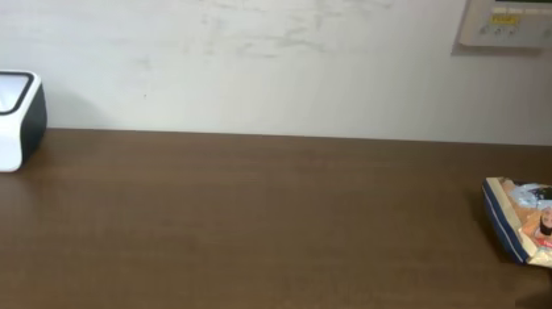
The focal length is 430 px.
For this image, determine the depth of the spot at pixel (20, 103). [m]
0.477
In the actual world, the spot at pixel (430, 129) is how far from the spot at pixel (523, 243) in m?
0.294
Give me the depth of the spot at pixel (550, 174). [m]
0.620
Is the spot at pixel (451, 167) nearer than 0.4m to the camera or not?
no
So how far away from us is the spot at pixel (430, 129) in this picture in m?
0.684
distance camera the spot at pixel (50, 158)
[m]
0.507
